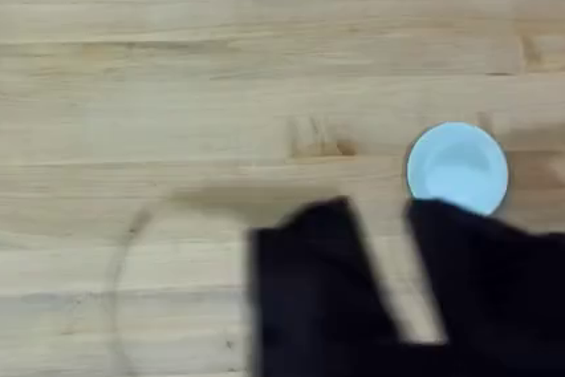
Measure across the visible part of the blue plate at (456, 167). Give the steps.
Actual size ≈ 11.4 cm
Opposite edges: (409, 152), (507, 177)
Size in pixels = √((507 - 409)² + (177 - 152)²) = 101 px
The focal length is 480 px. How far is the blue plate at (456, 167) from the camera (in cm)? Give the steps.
Depth = focal length · actual size / size in pixels = 480 · 11.4 / 101 = 54.2 cm
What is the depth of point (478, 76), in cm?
56.4
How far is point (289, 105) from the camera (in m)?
0.551
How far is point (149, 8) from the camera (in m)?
0.555
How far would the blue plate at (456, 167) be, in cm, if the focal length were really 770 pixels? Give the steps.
Depth = focal length · actual size / size in pixels = 770 · 11.4 / 101 = 86.9 cm
